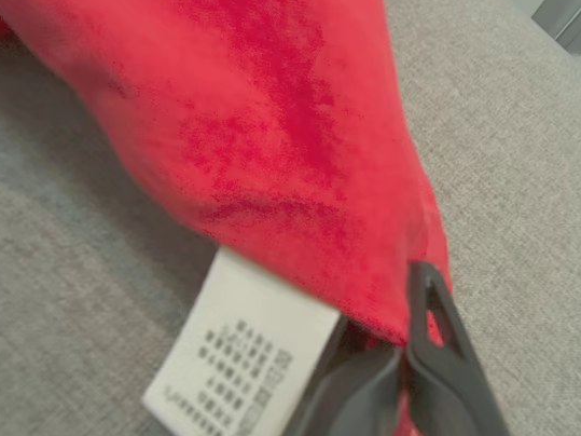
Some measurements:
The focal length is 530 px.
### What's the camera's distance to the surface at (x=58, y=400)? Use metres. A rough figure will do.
0.11

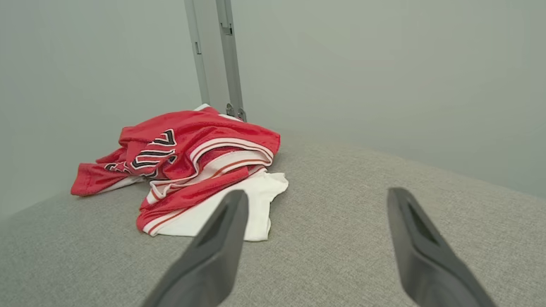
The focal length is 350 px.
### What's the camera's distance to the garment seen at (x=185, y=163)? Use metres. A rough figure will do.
0.44

